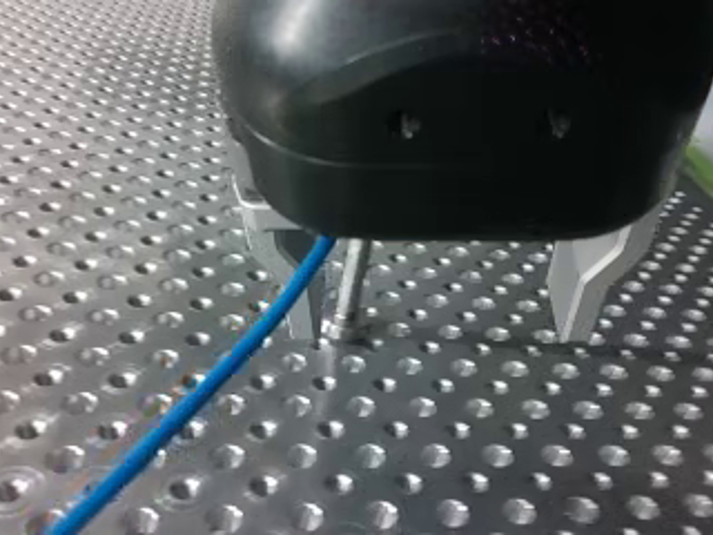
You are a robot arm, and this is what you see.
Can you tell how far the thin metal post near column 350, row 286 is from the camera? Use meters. 0.229
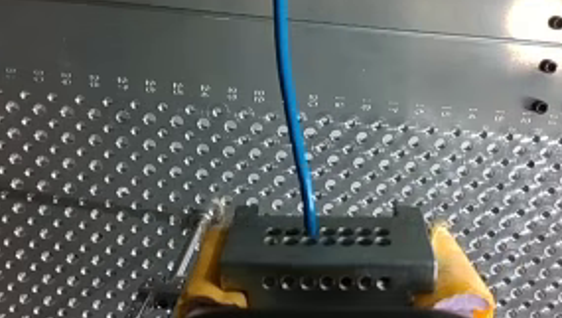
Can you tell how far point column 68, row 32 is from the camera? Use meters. 0.434
